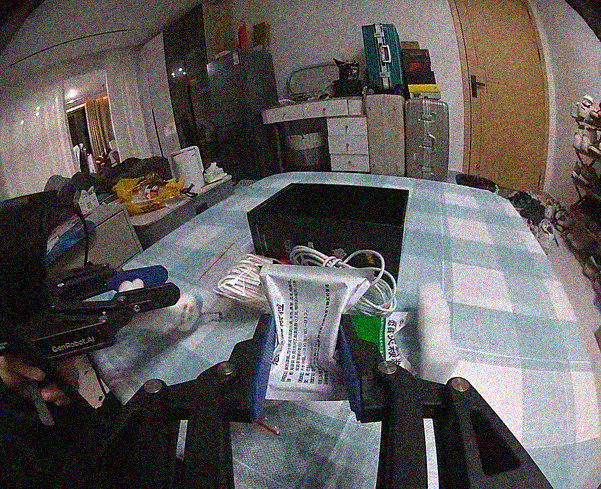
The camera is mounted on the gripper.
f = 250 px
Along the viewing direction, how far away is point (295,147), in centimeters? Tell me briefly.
212 centimeters, roughly.
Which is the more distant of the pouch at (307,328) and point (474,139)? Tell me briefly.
Point (474,139), by depth.
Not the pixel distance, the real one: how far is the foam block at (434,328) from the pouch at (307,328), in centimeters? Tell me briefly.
I'd say 10 centimeters.
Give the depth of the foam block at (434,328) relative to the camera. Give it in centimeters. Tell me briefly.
The camera is 15 centimeters from the foam block at (434,328).
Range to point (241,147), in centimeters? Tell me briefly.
Looks like 235 centimeters.
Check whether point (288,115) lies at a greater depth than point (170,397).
Yes.
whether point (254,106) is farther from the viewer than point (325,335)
Yes.
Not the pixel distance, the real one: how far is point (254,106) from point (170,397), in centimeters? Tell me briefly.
Around 250 centimeters.
